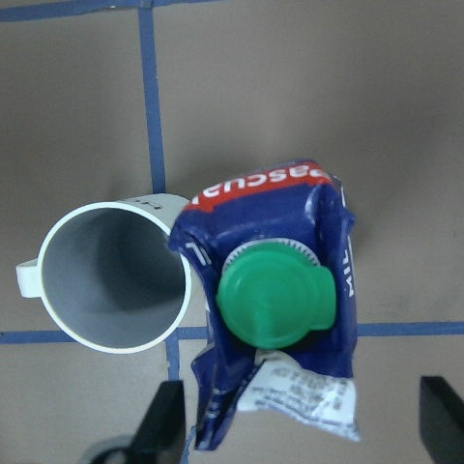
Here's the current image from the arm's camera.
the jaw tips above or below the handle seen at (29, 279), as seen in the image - below
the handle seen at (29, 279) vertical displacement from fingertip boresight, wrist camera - 0.021 m up
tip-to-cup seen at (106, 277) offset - 0.118 m left; 0.012 m up; 0.140 m forward
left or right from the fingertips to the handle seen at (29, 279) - left
